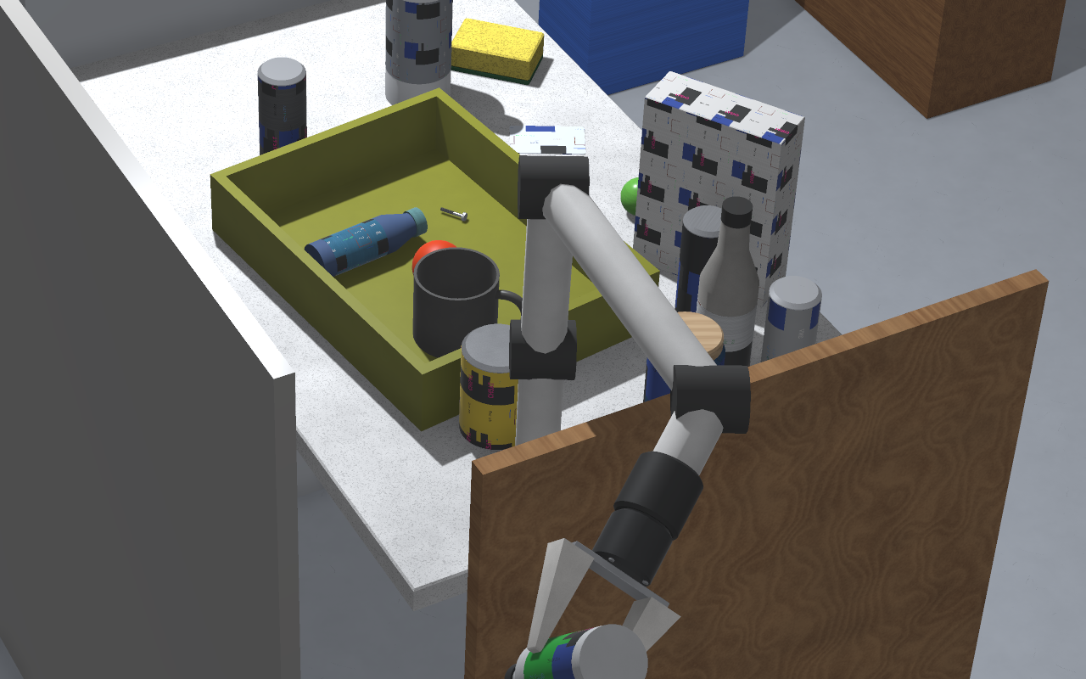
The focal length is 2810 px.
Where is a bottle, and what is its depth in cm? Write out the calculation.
Position in the image: (732, 283)
Opposite edges: (700, 277), (758, 283)
Span in the image = sqrt((758 - 700)^2 + (283 - 277)^2) = 58 px
True span ≈ 5.8 cm
Distance from the camera = focal length * true span / span in the image = 2810 * 5.8 / 58 = 281.0 cm
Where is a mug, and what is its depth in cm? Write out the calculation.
Position in the image: (455, 298)
Opposite edges: (413, 316), (499, 274)
Span in the image = sqrt((499 - 413)^2 + (316 - 274)^2) = 96 px
True span ≈ 10.1 cm
Distance from the camera = focal length * true span / span in the image = 2810 * 10.1 / 96 = 295.6 cm
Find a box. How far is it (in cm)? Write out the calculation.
Position in the image: (713, 165)
Opposite edges: (638, 179), (794, 198)
Span in the image = sqrt((794 - 638)^2 + (198 - 179)^2) = 157 px
True span ≈ 16.8 cm
Distance from the camera = focal length * true span / span in the image = 2810 * 16.8 / 157 = 300.7 cm
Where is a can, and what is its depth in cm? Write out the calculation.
Position in the image: (488, 390)
Opposite edges: (460, 386), (517, 388)
Span in the image = sqrt((517 - 460)^2 + (388 - 386)^2) = 57 px
True span ≈ 5.9 cm
Distance from the camera = focal length * true span / span in the image = 2810 * 5.9 / 57 = 290.9 cm
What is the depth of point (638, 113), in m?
4.671
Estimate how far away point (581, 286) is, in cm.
301.2
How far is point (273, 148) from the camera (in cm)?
311.1
